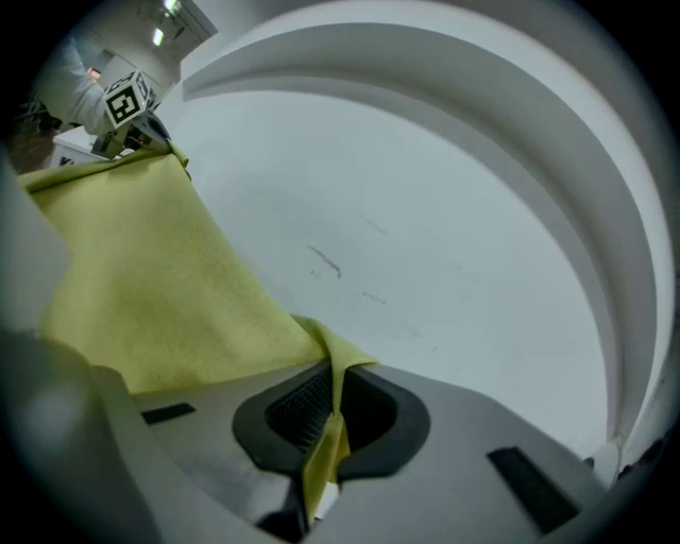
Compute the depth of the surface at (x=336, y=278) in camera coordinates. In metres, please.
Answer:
0.263 metres, roughly.
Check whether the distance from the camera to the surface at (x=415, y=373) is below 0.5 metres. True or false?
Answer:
true
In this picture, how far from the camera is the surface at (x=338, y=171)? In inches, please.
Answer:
It's 10.5 inches away.
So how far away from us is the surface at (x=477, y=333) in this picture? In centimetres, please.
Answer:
Looks like 20.8 centimetres.
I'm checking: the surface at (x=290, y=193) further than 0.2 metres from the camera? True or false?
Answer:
true
